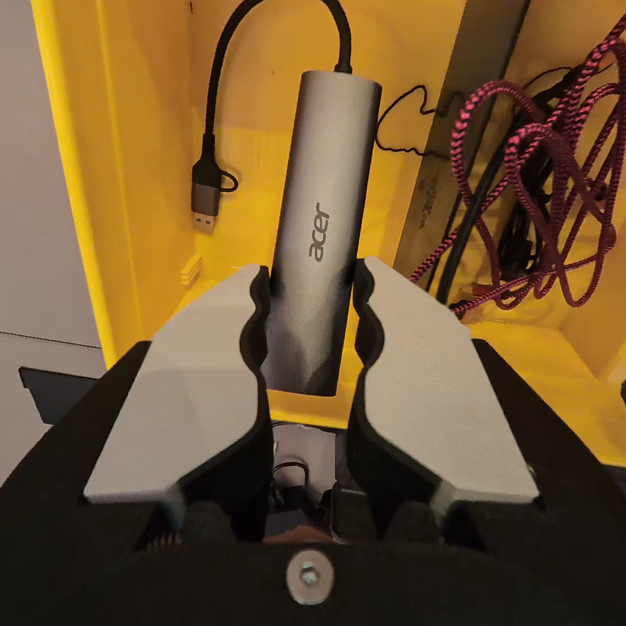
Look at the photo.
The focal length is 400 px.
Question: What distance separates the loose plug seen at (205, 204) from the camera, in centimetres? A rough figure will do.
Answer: around 24cm

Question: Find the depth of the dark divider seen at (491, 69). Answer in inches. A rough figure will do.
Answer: around 6in

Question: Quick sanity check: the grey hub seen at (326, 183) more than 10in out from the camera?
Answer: nope

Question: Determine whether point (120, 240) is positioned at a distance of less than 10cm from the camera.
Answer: nope

